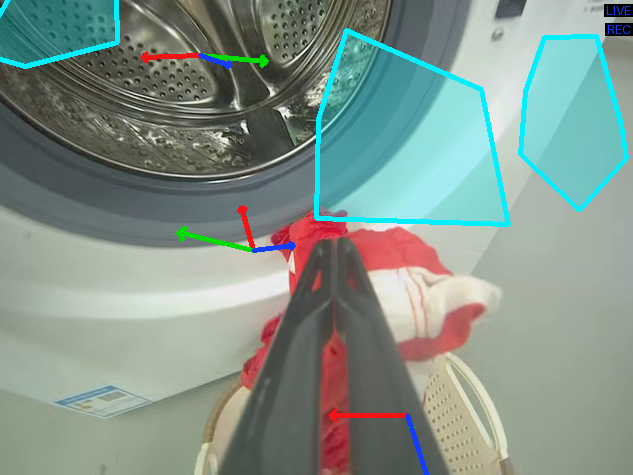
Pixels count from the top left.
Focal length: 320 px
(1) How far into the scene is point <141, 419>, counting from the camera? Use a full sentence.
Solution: The photo places point <141, 419> at a depth of 51.6 cm.
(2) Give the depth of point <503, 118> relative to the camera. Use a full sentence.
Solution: From the lens, point <503, 118> is about 27.2 cm away.
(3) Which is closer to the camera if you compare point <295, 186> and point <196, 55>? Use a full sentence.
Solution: Point <295, 186> and point <196, 55> differ in depth, and the closer of them is point <295, 186>.
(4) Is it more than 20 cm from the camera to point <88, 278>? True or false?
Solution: True.
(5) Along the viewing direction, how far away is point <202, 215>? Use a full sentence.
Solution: The distance between the lens and point <202, 215> is 29.7 cm.
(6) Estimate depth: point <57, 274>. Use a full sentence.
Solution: Point <57, 274> sits 27.8 cm from the camera.
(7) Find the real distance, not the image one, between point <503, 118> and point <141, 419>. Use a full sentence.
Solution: A string stretched from point <503, 118> to point <141, 419> would measure 63.3 cm.
